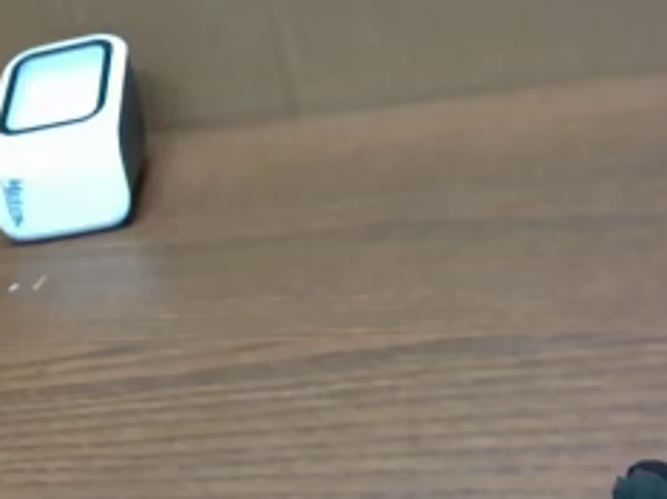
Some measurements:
**Not the pixel distance, the real one: how far is the surface at <49, 474> from the surface at <307, 335>, in meters?**
0.130

**Please report the distance between the lens and the surface at <651, 497>. (Unit: meters)**
0.096

**What's the 3D distance the surface at <651, 497> to the surface at <290, 242>, in meters?**
0.412

**Give me the depth of the surface at <251, 69>. (Unit: meters)**
0.637

**I'm trying to figure out if the surface at <290, 242> or the surface at <49, 474> is closer to the camera. Which?**
surface at <49, 474>

